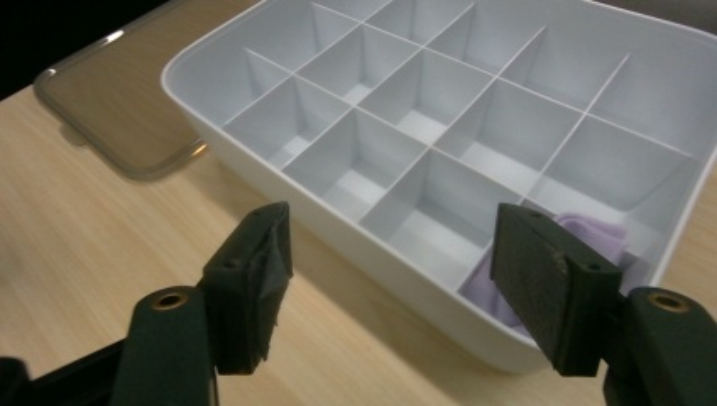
- Checking: how far is the wooden table at (85, 246) from my camera right now (mm)? A rough figure will do. Don't use digits.
- Two hundred seventy-six millimetres
- what is distance of the folded lilac cloth at (596, 235) to the camera
Use mm. A rough figure will do. Don't use digits.
- One hundred seventy-one millimetres
- is the brown translucent lid at (117, 109) closer than 200 millimetres to the camera
(yes/no)
- No
- Between point (699, 58) and point (100, 21), what's closest to the camera?
- Point (699, 58)
- Which is nearest the camera out of point (592, 285) and point (508, 193)?
- Point (592, 285)
- Could you check which is nearer to the camera, point (158, 362) or point (589, 180)?
- Point (158, 362)
- How far does point (210, 210) lie from the point of view of this shot (mm)? A rough figure will do. Don't use digits.
- Two hundred eighty-three millimetres
- Determine the distance from the brown translucent lid at (117, 109) to the folded lilac cloth at (596, 235). Use mm. A rough figure will do. Don't use digits.
- Four hundred four millimetres
